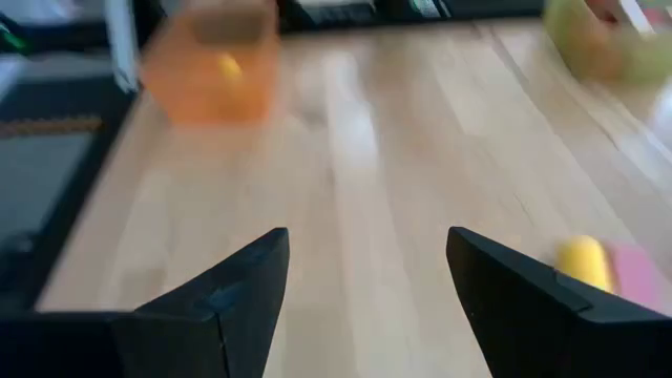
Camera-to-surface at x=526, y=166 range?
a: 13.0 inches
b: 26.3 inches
a
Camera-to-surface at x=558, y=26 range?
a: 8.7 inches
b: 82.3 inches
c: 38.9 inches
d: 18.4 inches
d
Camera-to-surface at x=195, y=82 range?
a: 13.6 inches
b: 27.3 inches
a
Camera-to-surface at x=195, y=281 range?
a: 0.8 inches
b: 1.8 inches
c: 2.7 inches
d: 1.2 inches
c
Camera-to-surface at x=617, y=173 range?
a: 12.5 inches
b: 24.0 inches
a
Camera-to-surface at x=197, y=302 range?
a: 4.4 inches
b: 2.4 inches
b
